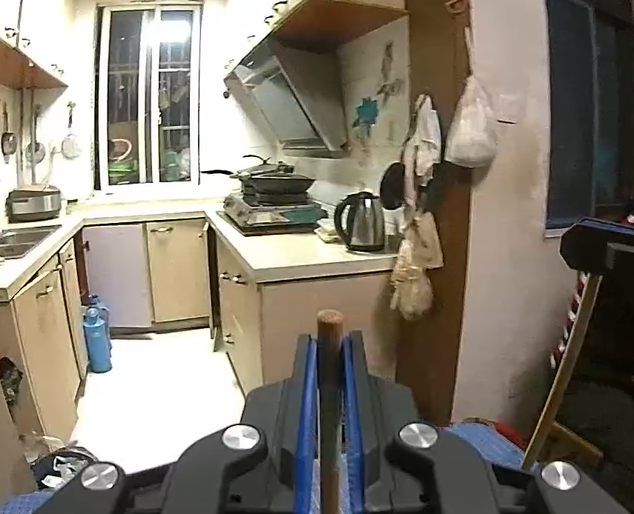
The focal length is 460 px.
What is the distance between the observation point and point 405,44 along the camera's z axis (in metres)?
1.456

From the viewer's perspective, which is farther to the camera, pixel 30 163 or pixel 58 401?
pixel 30 163

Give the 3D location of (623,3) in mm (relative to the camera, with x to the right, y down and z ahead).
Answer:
(1413, -1165, 1504)

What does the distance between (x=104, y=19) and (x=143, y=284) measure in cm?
188.4

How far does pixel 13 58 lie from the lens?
5.291ft

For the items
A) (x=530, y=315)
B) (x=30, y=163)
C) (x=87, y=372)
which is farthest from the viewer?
(x=30, y=163)

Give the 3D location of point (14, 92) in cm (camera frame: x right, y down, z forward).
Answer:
(-195.0, -102.7, 230.0)

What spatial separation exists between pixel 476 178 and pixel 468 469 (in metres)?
1.289

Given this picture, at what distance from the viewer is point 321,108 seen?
195.7 centimetres

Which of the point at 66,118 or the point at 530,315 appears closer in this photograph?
the point at 530,315

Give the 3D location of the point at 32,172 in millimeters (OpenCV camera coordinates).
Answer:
(-1912, -543, 2589)

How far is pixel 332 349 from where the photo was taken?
0.369ft

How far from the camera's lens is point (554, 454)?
1.101m

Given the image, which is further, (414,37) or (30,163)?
(30,163)

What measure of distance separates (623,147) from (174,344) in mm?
2668

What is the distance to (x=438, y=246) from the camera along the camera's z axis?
1336 millimetres

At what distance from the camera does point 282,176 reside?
1.982 metres

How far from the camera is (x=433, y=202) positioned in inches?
52.80

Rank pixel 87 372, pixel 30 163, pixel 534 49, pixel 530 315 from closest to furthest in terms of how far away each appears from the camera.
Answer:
pixel 534 49, pixel 530 315, pixel 87 372, pixel 30 163

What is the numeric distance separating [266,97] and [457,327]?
1610mm

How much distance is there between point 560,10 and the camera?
134.4 cm

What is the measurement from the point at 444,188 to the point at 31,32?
1.944 m

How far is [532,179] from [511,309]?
1.440 feet
